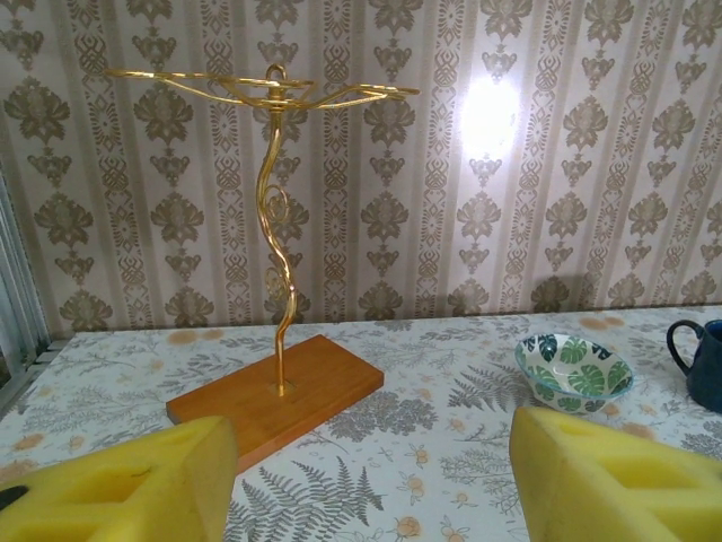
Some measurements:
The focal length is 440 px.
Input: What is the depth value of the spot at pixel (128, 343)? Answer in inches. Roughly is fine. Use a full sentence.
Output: The distance from the camera to the spot at pixel (128, 343) is 23 in.
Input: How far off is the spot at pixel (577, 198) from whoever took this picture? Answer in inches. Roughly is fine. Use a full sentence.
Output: The distance from the camera to the spot at pixel (577, 198) is 26 in.
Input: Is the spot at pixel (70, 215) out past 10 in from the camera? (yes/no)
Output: yes
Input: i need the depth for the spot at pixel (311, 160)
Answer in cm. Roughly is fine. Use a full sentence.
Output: The camera sees the spot at pixel (311, 160) at a depth of 59 cm.
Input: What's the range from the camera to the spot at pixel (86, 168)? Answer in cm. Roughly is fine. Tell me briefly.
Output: The spot at pixel (86, 168) sits 55 cm from the camera.
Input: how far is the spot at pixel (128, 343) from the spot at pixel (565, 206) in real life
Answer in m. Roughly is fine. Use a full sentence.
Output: The segment joining the spot at pixel (565, 206) and the spot at pixel (128, 343) has a length of 0.66 m.
